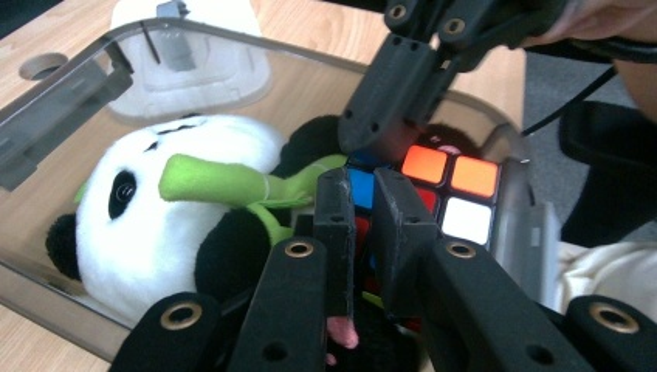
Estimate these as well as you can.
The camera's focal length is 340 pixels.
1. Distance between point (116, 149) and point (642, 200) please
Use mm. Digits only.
461
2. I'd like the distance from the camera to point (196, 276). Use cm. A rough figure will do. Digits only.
15
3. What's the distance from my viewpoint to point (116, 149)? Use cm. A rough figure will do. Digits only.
18
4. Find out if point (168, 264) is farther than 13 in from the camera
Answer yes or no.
No
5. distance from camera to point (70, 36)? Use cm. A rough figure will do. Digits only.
41
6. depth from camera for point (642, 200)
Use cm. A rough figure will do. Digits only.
34
